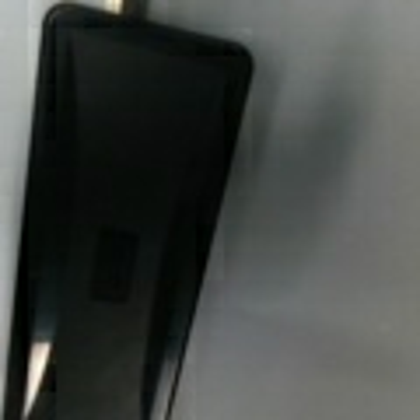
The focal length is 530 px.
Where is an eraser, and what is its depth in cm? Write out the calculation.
Pixel: (124, 229)
Edges: (27, 210), (212, 229)
Size in pixels = √((212 - 27)² + (229 - 210)²) = 186 px
Physical size ≈ 4.7 cm
Depth = focal length × physical size / size in pixels = 530 × 4.7 / 186 = 13.4 cm
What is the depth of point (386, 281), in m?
0.201
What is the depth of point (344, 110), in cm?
17.8
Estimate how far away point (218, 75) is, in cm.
12.8
